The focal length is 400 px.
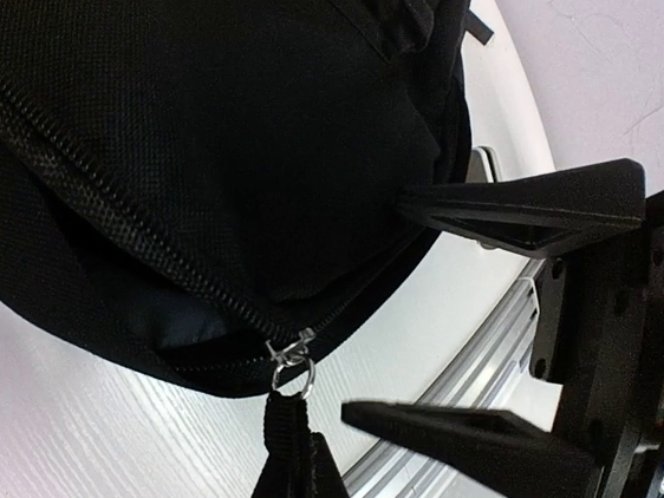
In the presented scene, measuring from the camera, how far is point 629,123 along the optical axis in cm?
51.9

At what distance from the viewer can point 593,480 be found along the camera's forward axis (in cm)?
8.4

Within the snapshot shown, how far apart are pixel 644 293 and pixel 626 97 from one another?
24.39 inches

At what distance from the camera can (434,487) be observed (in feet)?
1.02

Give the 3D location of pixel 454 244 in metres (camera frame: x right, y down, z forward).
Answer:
(0.116, -0.004, 0.370)

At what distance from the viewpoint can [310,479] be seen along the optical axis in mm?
71

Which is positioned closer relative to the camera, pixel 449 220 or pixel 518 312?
pixel 449 220

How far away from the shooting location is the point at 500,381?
15.51 inches

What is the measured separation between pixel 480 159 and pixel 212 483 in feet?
1.16

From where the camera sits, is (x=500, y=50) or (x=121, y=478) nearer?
(x=121, y=478)

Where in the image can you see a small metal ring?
[291, 375]

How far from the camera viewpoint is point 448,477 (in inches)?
12.80

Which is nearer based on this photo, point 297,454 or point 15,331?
point 297,454

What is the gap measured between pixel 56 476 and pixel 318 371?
17.1cm

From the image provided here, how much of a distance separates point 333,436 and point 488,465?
0.597ft

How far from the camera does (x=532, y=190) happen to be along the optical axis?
11.3 cm

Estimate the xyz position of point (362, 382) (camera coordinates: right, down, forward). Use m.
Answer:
(0.023, 0.097, 0.280)

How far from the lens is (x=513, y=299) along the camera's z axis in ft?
1.43
